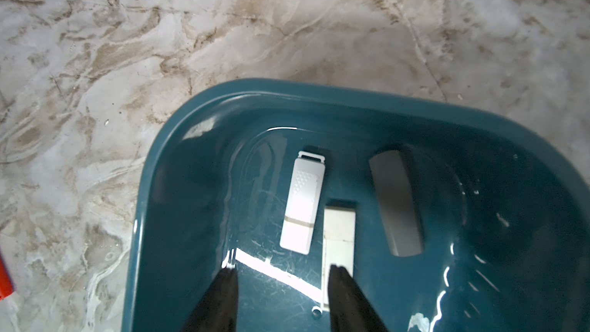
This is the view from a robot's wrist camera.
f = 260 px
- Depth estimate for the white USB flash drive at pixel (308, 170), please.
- Approx. 5.9 inches
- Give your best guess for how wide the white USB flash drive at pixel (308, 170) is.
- Approx. 0.7 inches
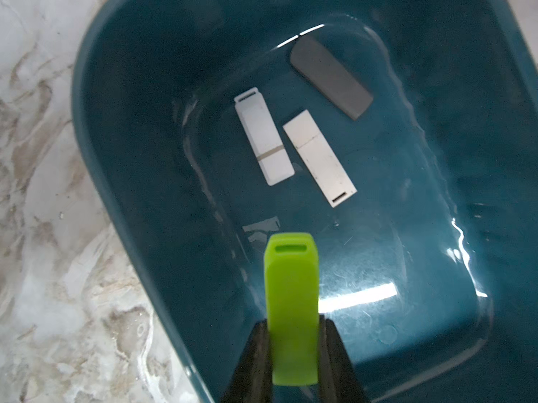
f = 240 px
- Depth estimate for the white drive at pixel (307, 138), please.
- Approx. 5.7 inches
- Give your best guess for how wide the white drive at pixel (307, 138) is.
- Approx. 0.7 inches
